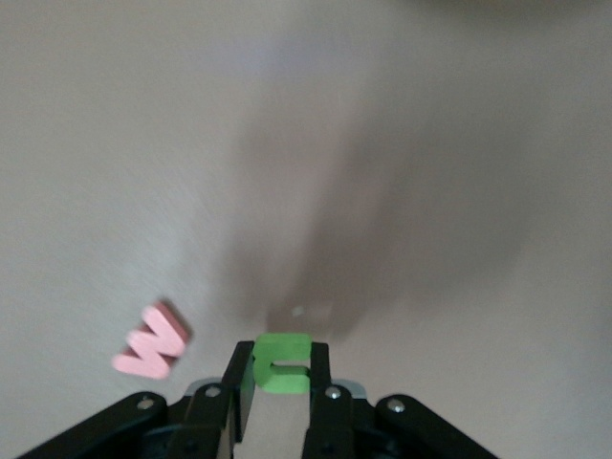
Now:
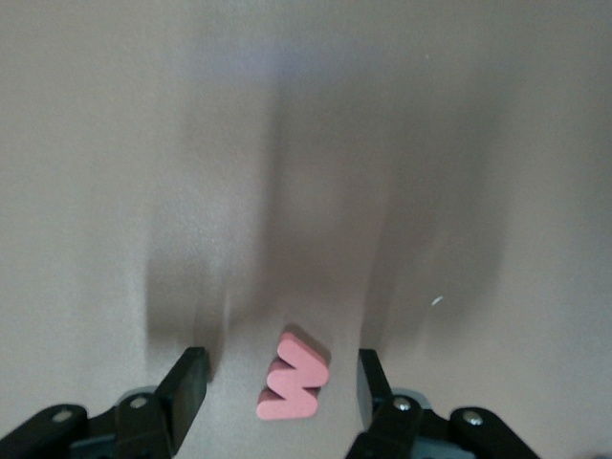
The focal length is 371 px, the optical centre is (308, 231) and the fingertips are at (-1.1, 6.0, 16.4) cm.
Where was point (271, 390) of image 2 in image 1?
[131, 348]
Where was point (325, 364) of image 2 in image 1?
[184, 339]
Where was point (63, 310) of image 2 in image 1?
out of view
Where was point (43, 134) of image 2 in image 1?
out of view
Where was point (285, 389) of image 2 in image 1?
[143, 350]
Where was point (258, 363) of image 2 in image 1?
[127, 323]
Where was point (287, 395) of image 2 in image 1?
[143, 355]
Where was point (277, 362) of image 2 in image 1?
[141, 325]
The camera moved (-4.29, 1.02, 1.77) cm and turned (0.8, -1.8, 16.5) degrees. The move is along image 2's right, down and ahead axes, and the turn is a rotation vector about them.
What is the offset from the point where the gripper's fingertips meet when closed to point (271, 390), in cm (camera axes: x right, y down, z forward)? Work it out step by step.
Match in image 1: (131, 348)
Lens distortion: small
With the camera's turn undone = (131, 348) rotated by (-0.8, 1.8, -16.5) degrees = (185, 396)
Shift in x = 185 - 271 = -86 px
Pixels from centre = 185 - 308 = -123 px
Depth = (focal length * move right - pixels from centre * move ahead) / shift = (371 * (-4.29) - (-123) * 1.77) / (-86) = (-1591.59 - (-217.71)) / (-86) = -1373.88 / (-86) = 16.0 cm
Right of the camera = (x - centre x) * depth / focal length = (271 - 308) * 16.0 / 371 = -1.6 cm
Down from the camera = (y - centre y) * depth / focal length = (390 - 231) * 16.0 / 371 = 6.9 cm
Offset = (right, down, depth) - fingertips = (-1.6, 6.9, 16.0) - (-1.1, 6.0, 16.4) = (-0.5, 0.9, -0.4) cm
Between the fingers? yes
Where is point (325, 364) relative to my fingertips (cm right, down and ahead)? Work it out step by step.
Match in image 1: (184, 339)
Lens distortion: small
With the camera's turn undone = (184, 339) rotated by (-0.8, 1.8, -16.5) degrees = (232, 373)
Shift in x = 232 - 325 = -93 px
Pixels from centre = 232 - 308 = -76 px
Depth = (focal length * move right - pixels from centre * move ahead) / shift = (371 * (-4.29) - (-76) * 1.77) / (-93) = (-1591.59 - (-134.52)) / (-93) = -1457.07 / (-93) = 15.7 cm
Right of the camera = (x - centre x) * depth / focal length = (325 - 308) * 15.7 / 371 = 0.7 cm
Down from the camera = (y - centre y) * depth / focal length = (364 - 231) * 15.7 / 371 = 5.6 cm
Offset = (right, down, depth) - fingertips = (0.7, 5.6, 15.7) - (-1.1, 6.0, 16.4) = (1.8, -0.4, -0.7) cm
Between the fingers? yes
